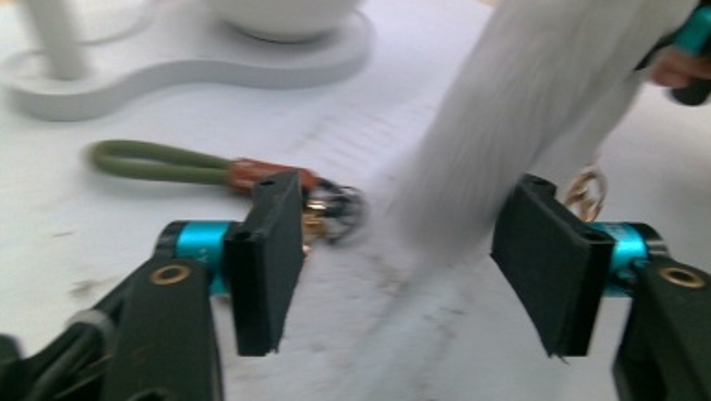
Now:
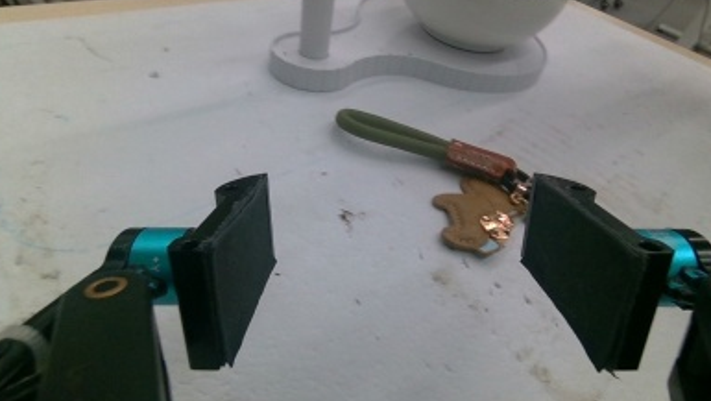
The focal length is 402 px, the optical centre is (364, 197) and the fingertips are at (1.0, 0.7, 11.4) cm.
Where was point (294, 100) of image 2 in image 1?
[41, 137]
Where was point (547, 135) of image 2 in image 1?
[369, 129]
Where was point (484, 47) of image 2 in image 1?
[297, 36]
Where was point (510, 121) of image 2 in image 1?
[327, 118]
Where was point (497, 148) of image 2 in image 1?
[305, 156]
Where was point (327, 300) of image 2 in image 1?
out of view
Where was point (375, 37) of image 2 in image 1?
[163, 41]
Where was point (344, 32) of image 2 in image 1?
[121, 39]
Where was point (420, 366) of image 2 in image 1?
out of view
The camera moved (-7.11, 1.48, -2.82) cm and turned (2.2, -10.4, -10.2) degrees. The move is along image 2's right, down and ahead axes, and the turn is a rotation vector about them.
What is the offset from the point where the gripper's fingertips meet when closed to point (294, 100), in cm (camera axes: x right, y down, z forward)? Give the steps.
Match in image 1: (41, 137)
Lens distortion: small
Without the rotation = (41, 137) rotated by (-2.2, 10.4, 10.2) degrees = (160, 115)
Disparity in x = 160 − 294 = -134 px
Pixels from centre = 160 − 364 = -204 px
Depth = (focal length × move right − pixels from centre × move ahead) / disparity = (402 × (-7.11) − (-204) × (-2.82)) / (-134) = (-2858.22 − 575.28) / (-134) = -3433.5 / (-134) = 25.6 cm
Right of the camera = (x − centre x) × depth / focal length = (294 − 364) × 25.6 / 402 = -4.5 cm
Down from the camera = (y − centre y) × depth / focal length = (100 − 197) × 25.6 / 402 = -6.2 cm
From the fingertips = (right, down, depth) − fingertips = (-4.5, -6.2, 25.6) − (1.0, 0.7, 11.4) = (-5.5, -6.9, 14.2) cm
Is that point where the fingertips would close? no
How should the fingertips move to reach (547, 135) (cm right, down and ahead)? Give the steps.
Match in image 1: (369, 129)
Lens distortion: small
Without the rotation = (369, 129) rotated by (-2.2, 10.4, 10.2) degrees = (453, 152)
Disparity in x = 453 − 547 = -94 px
Pixels from centre = 453 − 364 = 89 px
Depth = (focal length × move right − pixels from centre × move ahead) / disparity = (402 × (-7.11) − 89 × (-2.82)) / (-94) = (-2858.22 − (-250.98)) / (-94) = -2607.24 / (-94) = 27.7 cm
Right of the camera = (x − centre x) × depth / focal length = (547 − 364) × 27.7 / 402 = 12.6 cm
Down from the camera = (y − centre y) × depth / focal length = (135 − 197) × 27.7 / 402 = -4.3 cm
From the fingertips = (right, down, depth) − fingertips = (12.6, -4.3, 27.7) − (1.0, 0.7, 11.4) = (11.6, -5.0, 16.3) cm
Is that point where the fingertips would close? no
